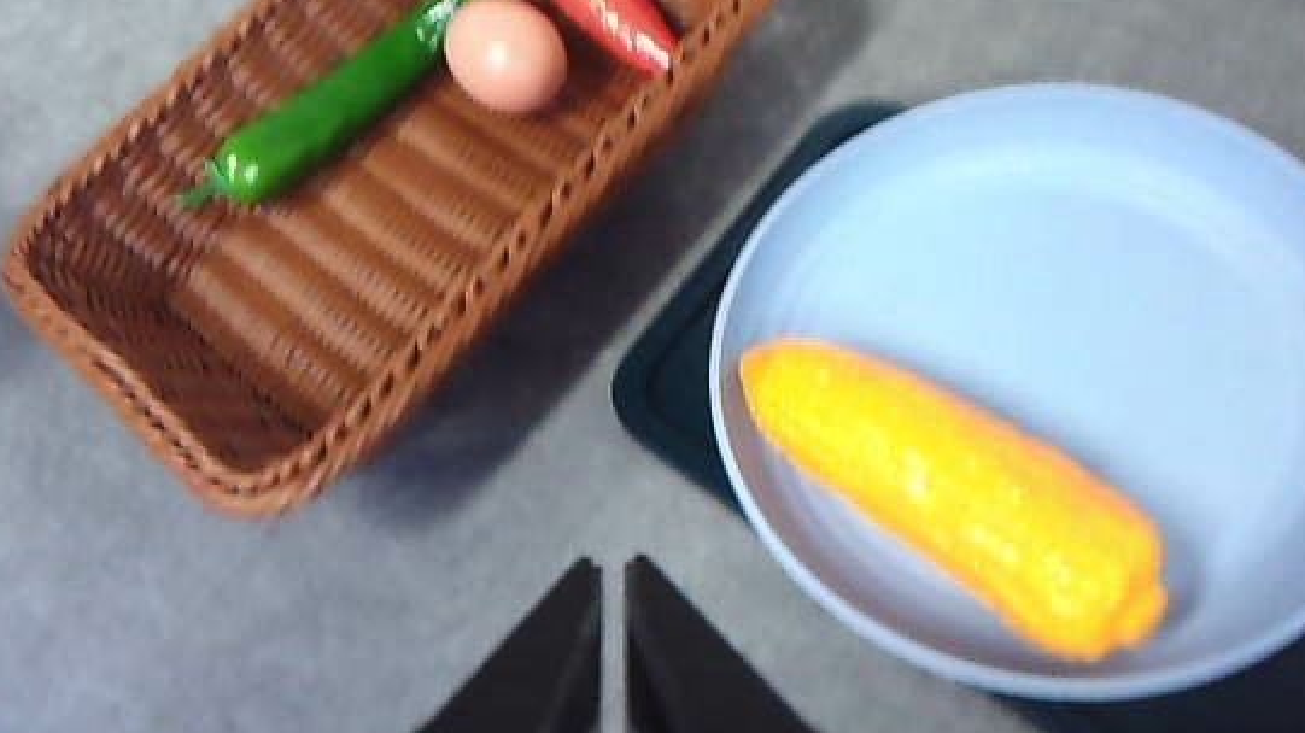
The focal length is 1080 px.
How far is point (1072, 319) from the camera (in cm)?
36.0
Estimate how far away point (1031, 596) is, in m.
0.29
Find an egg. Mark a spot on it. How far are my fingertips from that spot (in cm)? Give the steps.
Where the fingertips would meet: pixel (616, 588), depth ≈ 12.3 cm
Egg: pixel (507, 51), depth ≈ 42.2 cm
Ahead = object depth - fingertip depth = 42.2 - 12.3 = 29.9 cm
Right of the fingertips ≈ -4.0 cm
Down from the fingertips ≈ -13.7 cm
Total distance = sqrt(ahead^2 + right^2 + down^2) = sqrt(29.9^2 + (-4.0)^2 + (-13.7)^2) = 33.1 cm
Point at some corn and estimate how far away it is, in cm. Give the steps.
Position in the image: (954, 497)
Edge pixels: (773, 340), (1154, 628)
Apparent size = sqrt((1154 - 773)^2 + (628 - 340)^2) = 478 px
True size ≈ 13.2 cm
Distance from the camera = focal length * true size / apparent size = 1080 * 13.2 / 478 = 29.8 cm
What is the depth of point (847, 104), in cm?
43.1
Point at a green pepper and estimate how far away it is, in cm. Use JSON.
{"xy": [350, 102], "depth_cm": 45.0}
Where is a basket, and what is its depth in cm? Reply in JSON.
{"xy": [230, 355], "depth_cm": 43.6}
